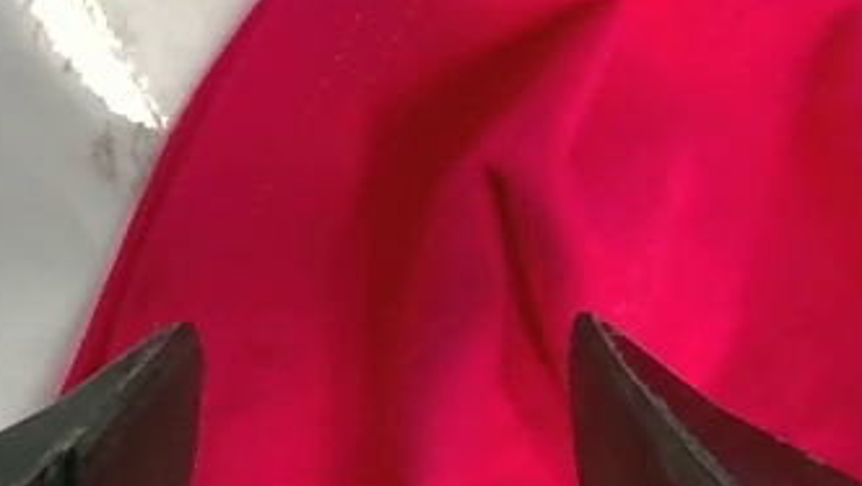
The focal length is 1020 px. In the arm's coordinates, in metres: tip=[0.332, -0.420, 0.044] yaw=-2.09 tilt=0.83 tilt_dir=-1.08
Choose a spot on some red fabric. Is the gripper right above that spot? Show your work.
Red fabric: at (663, 50)
Spot straight below the gripper: (308, 309)
Offset right in the image ~ 0.071 m
Offset up in the image ~ 0.042 m
Image right, in the arm's axes = (cos(yaw), sin(yaw)) = (cos(-2.09), sin(-2.09)) = (-0.496, -0.868)
Image up, in the arm's axes = (-sin(yaw), cos(yaw)) = (0.868, -0.496)
Move = offset right * image right + offset up * image up = 0.071 * (-0.496, -0.868) + 0.042 * (0.868, -0.496) = (0.001, -0.082) m
Target = tip + move = (0.332, -0.420) + (0.001, -0.082) = (0.333, -0.502) m
Distance to move = sqrt(0.001**2 + (-0.082)**2) = 0.082 m
Lined up (within 0.02 m)? 0.082 >= 0.02, so no
